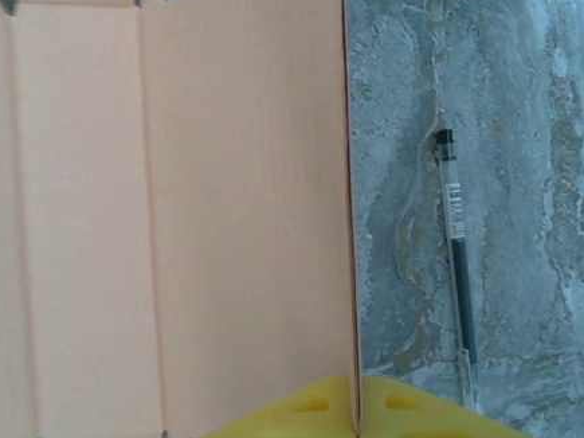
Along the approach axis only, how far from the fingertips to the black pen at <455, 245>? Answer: Around 0.151 meters forward.
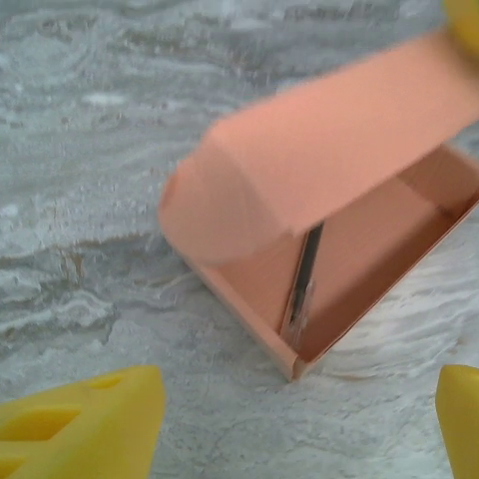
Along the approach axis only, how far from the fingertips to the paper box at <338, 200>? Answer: Around 0.034 meters forward.
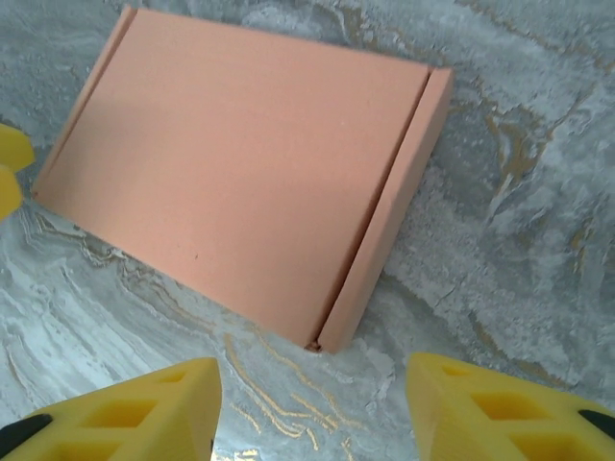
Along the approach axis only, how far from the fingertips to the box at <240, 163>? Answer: Around 0.068 meters forward.
